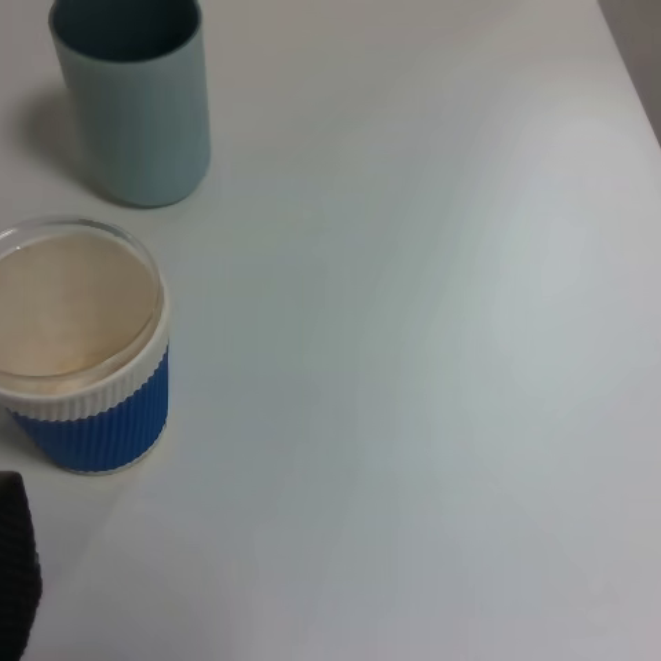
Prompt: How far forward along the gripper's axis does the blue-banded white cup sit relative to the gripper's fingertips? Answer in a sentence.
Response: The blue-banded white cup is 0.210 m ahead.

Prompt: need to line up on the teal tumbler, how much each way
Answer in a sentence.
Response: Shift it 0.099 m left and 0.024 m up.

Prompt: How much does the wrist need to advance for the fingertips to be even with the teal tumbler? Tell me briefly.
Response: Approx. 0.296 m.

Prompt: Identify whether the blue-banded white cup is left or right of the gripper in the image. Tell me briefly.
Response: Left, I think.

